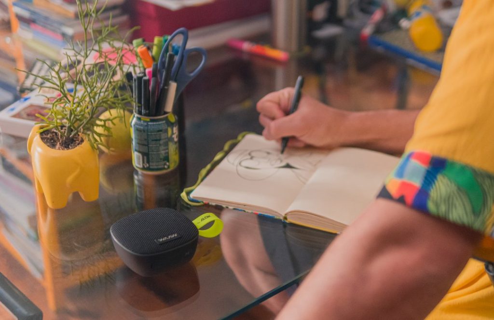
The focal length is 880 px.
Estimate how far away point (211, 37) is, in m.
1.903
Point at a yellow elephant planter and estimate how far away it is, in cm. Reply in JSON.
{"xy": [63, 171], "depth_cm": 125.2}
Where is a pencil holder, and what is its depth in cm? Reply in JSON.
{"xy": [155, 143], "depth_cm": 132.4}
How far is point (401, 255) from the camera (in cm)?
94.9
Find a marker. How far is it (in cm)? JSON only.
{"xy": [293, 107], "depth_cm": 145.6}
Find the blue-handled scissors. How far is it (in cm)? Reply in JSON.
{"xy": [183, 71], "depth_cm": 136.7}
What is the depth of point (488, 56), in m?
0.928
